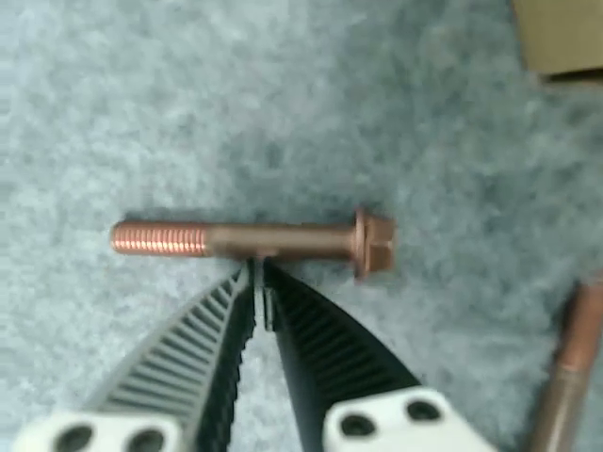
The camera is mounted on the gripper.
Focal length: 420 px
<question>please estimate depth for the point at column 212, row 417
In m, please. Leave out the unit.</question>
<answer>0.083</answer>
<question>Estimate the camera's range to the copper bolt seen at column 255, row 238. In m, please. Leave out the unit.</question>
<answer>0.124</answer>
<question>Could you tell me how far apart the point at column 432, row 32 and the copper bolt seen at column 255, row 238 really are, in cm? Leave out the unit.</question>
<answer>7.5</answer>
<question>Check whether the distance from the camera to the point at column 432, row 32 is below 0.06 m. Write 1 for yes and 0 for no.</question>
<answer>0</answer>
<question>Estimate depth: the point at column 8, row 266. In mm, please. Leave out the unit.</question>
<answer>137</answer>
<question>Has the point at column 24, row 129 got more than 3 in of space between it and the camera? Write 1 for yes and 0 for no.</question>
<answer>1</answer>
